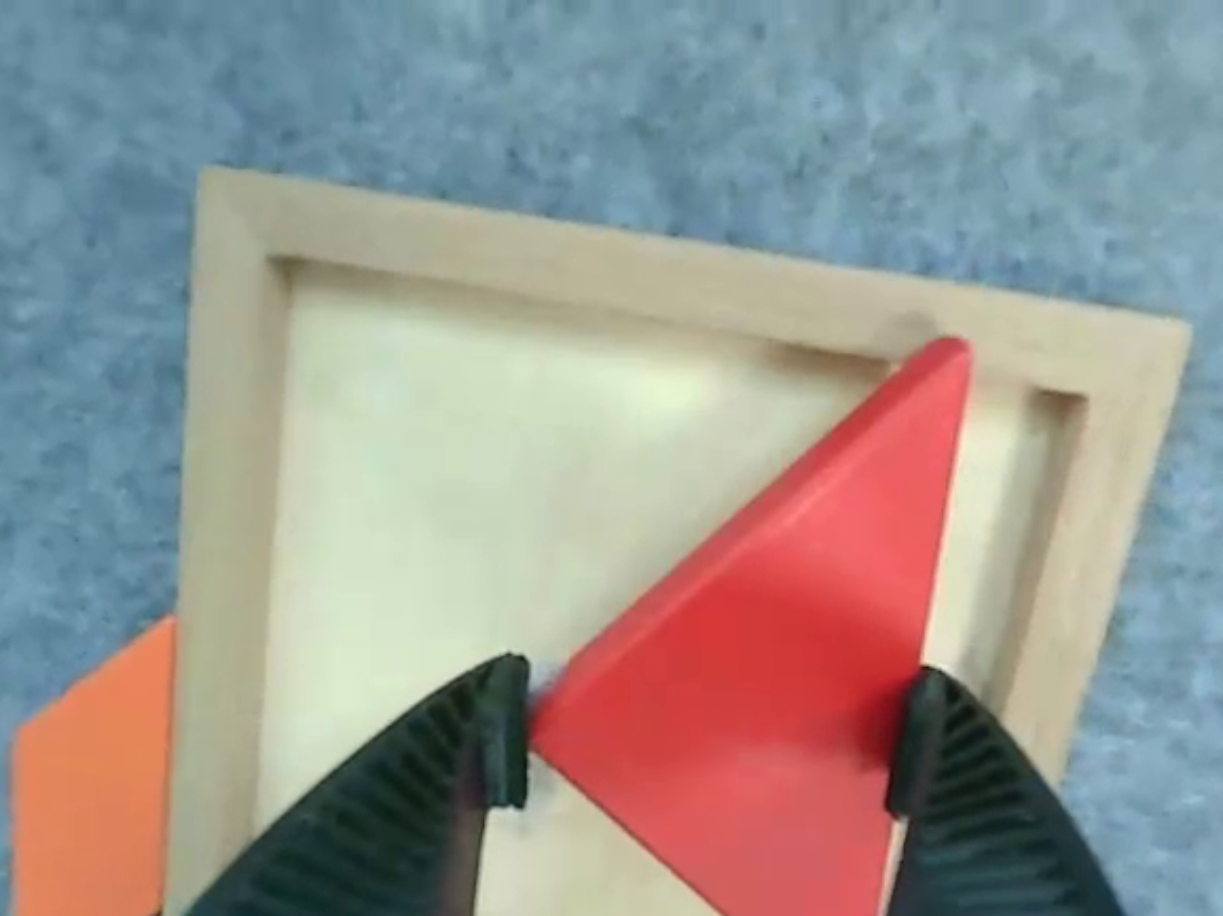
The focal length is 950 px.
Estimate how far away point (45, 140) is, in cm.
13.0
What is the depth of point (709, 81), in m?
0.117
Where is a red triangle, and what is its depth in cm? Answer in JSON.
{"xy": [726, 720], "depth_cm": 11.3}
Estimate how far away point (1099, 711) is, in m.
0.126
